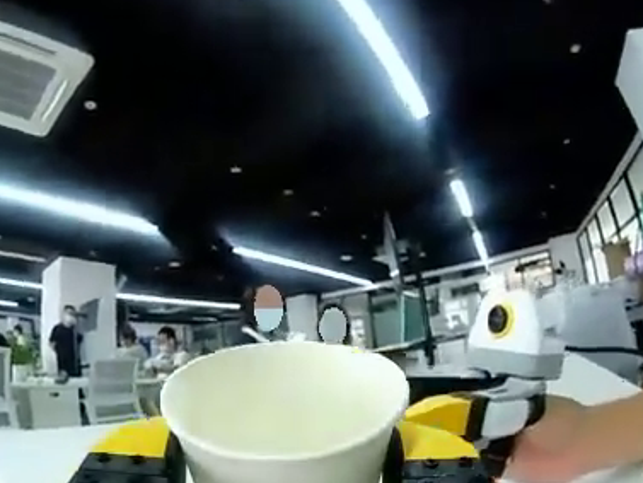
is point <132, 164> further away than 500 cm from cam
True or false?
false

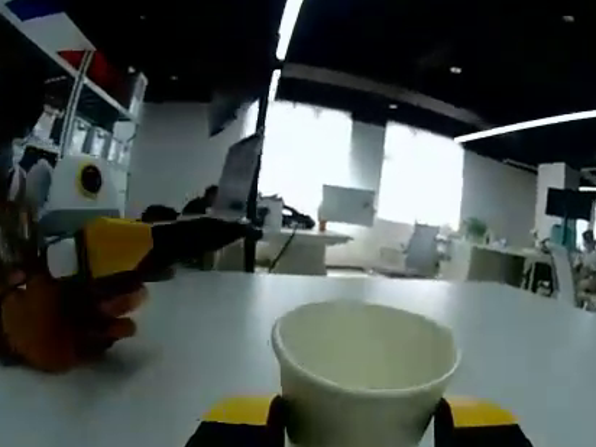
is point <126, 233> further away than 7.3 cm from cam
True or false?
true

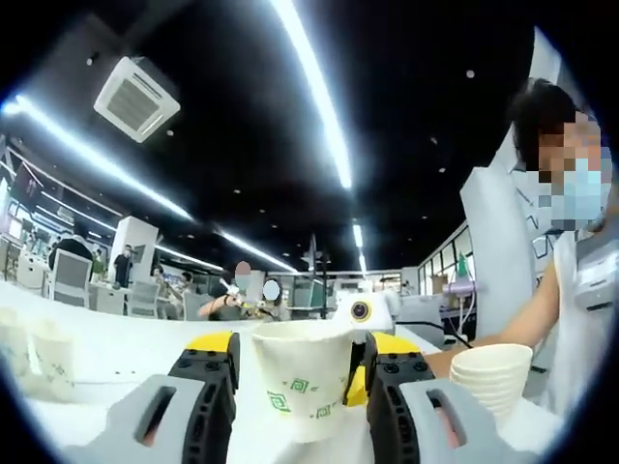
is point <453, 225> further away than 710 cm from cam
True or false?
false

